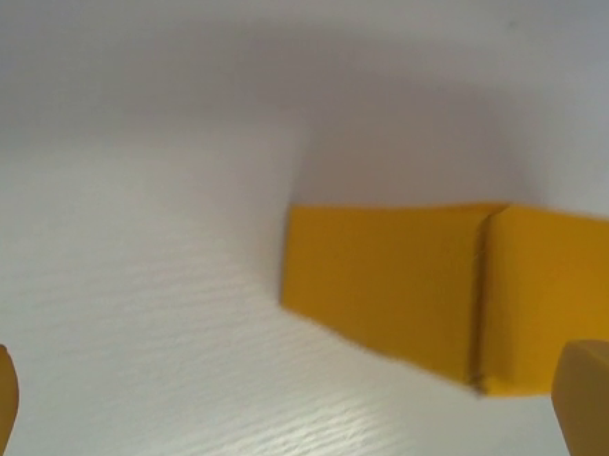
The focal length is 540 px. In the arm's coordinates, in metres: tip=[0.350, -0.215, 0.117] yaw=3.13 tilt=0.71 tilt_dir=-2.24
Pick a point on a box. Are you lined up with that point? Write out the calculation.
Box: at (500, 296)
Where the gripper would land if lowered straight down: (141, 294)
Offset right in the image: about 0.055 m
Offset up in the image: about 0.009 m
Image right, in the arm's axes = (cos(yaw), sin(yaw)) = (cos(3.13), sin(3.13)) = (-1.000, 0.012)
Image up, in the arm's axes = (-sin(yaw), cos(yaw)) = (-0.012, -1.000)
Move = offset right * image right + offset up * image up = 0.055 * (-1.000, 0.012) + 0.009 * (-0.012, -1.000) = (-0.055, -0.008) m
Target = tip + move = (0.350, -0.215) + (-0.055, -0.008) = (0.295, -0.223) m
Length of the move = sqrt((-0.055)^2 + (-0.008)^2) = 0.056 m
Lined up (within 0.02 m)? 0.056 >= 0.02, so no
